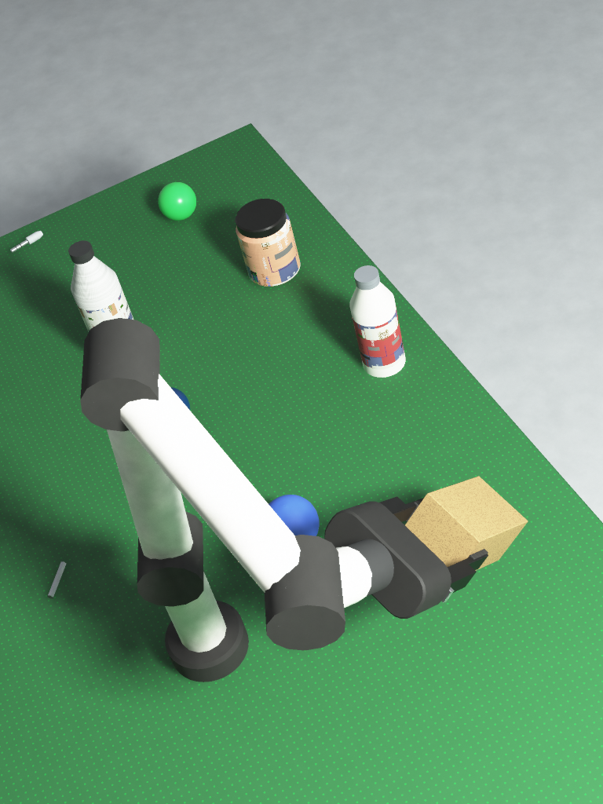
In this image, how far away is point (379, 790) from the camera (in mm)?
1357

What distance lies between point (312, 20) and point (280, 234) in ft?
6.140

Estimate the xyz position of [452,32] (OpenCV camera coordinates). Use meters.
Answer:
(0.377, -0.921, 3.379)

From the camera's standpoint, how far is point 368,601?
1511mm

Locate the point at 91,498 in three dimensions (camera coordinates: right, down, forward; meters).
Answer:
(-0.262, 0.121, 1.689)

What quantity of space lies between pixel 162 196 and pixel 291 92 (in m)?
1.430

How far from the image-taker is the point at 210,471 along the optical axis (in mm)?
1149

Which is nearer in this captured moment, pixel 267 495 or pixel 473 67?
pixel 267 495

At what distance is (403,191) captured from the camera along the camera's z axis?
2.999 meters

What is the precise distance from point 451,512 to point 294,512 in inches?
9.58

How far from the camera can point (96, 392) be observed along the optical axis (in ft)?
3.759

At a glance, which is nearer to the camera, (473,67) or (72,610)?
(72,610)

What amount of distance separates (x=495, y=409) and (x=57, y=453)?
56.3 centimetres

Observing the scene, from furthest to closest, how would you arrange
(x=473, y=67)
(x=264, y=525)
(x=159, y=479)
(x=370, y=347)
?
(x=473, y=67) > (x=370, y=347) > (x=159, y=479) > (x=264, y=525)

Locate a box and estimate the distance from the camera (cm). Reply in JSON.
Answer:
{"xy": [465, 522], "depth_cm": 134.5}

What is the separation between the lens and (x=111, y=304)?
1.750m

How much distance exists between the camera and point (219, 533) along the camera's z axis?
3.792ft

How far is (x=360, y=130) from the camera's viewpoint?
3.179m
